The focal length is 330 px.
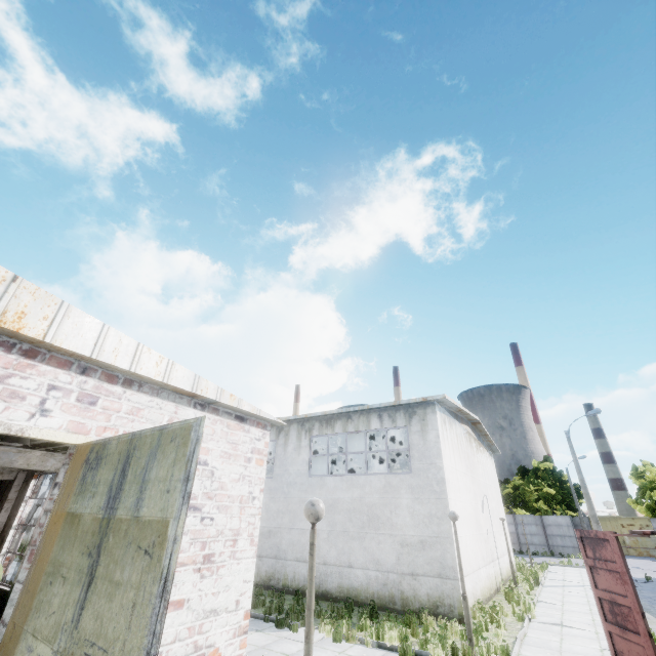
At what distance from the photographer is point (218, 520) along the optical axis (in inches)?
222

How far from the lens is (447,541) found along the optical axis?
1270cm

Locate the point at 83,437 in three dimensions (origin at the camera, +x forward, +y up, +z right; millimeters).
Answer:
(4250, -1414, -3168)

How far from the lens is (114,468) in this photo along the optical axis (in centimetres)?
329

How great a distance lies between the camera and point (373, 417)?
16.6 meters

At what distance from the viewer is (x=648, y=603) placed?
15.5 meters

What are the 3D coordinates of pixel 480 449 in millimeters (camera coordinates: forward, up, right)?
(22656, -8390, 10514)

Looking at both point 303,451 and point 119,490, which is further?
point 303,451

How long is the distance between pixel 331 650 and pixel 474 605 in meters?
6.43

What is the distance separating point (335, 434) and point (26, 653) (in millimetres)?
15081

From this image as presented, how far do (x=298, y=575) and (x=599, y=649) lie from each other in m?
11.0

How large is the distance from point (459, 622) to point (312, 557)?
1122cm

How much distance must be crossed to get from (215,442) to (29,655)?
326 cm

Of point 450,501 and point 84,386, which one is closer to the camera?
point 84,386

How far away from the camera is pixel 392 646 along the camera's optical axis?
9172 mm

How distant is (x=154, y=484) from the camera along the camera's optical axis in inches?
108

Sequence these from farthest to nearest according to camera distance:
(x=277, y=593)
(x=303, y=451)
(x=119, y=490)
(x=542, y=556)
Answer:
1. (x=542, y=556)
2. (x=303, y=451)
3. (x=277, y=593)
4. (x=119, y=490)

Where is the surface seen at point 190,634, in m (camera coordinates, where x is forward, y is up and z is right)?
(4.79, -4.48, -2.01)

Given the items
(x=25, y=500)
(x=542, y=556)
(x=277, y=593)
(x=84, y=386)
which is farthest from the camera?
(x=542, y=556)

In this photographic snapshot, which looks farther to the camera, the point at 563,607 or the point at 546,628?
the point at 563,607

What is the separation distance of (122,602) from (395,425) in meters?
14.5

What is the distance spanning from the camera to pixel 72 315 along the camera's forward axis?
4.27m

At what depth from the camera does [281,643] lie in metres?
9.46
